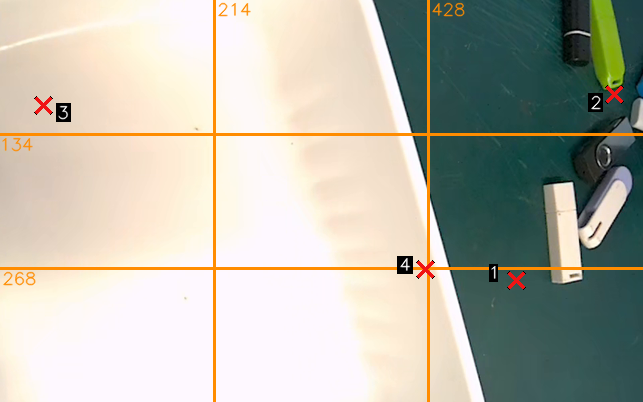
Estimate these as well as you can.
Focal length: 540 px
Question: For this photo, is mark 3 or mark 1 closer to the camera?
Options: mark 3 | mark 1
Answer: mark 3

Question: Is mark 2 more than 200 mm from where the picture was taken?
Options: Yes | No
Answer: Yes

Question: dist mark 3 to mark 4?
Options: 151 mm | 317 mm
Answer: 151 mm

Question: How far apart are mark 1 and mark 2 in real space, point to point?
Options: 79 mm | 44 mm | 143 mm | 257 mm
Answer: 143 mm

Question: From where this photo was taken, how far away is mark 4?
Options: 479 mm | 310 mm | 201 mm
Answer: 201 mm

